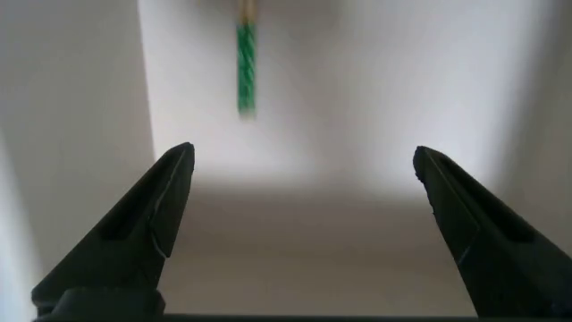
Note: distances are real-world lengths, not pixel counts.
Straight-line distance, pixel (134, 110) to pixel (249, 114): 8.6cm.
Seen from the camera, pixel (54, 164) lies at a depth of 14.4cm.
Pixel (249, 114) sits 23.1cm from the camera.
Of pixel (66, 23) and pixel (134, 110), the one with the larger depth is pixel (134, 110).
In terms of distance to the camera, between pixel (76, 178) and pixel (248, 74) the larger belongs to pixel (248, 74).
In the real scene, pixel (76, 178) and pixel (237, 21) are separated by 14.1cm, point to point.
